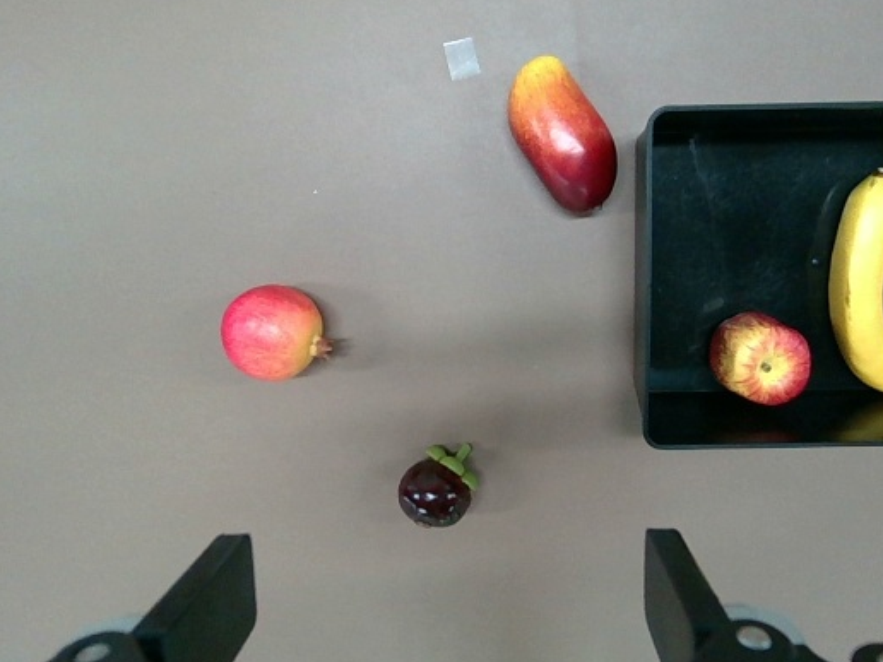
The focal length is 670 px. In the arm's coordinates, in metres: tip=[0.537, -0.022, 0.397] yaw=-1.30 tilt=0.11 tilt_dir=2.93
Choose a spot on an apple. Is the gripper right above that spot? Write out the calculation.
Apple: at (760, 361)
Spot straight below the gripper: (505, 283)
Offset right in the image ≈ 0.195 m
Offset up in the image ≈ -0.054 m
Image right, in the arm's axes = (cos(yaw), sin(yaw)) = (cos(-1.30), sin(-1.30)) = (0.267, -0.964)
Image up, in the arm's axes = (-sin(yaw), cos(yaw)) = (0.964, 0.267)
Move = offset right × image right + offset up × image up = 0.195 × (0.267, -0.964) + (-0.054) × (0.964, 0.267) = (0.000, -0.202) m
Goal = tip + move = (0.537, -0.022) + (0.000, -0.202) = (0.537, -0.224) m
Distance to move = √(0.000² + (-0.202)²) = 0.202 m
Lined up (within 0.02 m)? 0.202 ≥ 0.02, so no
